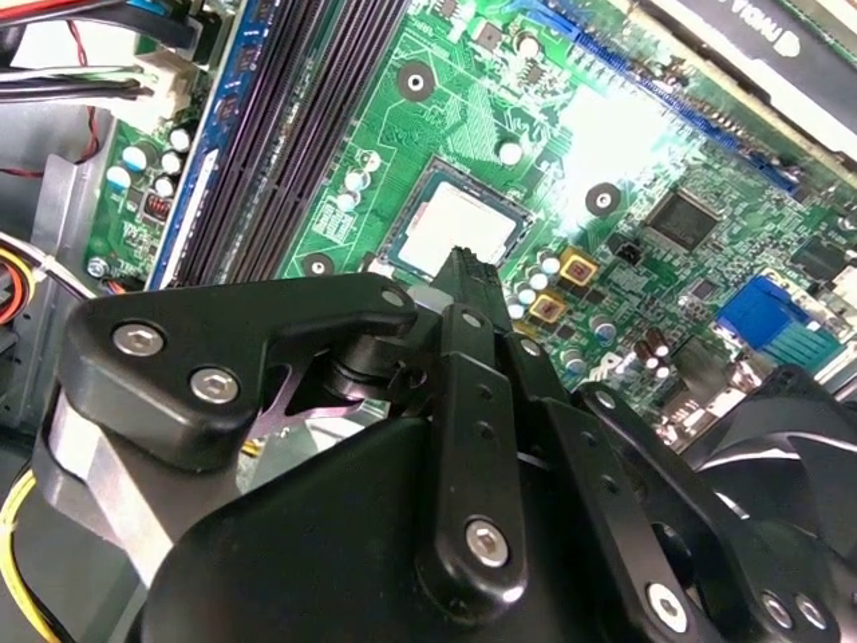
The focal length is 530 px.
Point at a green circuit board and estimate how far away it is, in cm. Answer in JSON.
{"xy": [584, 130], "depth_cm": 17.4}
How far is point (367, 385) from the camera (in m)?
0.111
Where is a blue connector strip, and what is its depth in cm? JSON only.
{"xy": [230, 93], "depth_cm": 15.0}
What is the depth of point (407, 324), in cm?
11.2
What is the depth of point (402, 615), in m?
0.058
